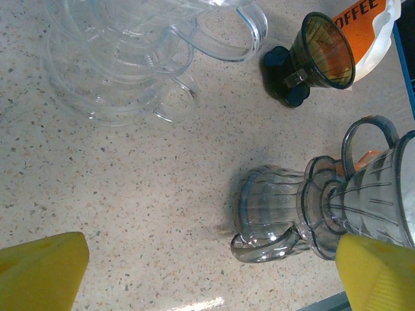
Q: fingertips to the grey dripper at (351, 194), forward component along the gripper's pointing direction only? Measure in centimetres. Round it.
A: 9
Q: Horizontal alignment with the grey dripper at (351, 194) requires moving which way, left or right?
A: right
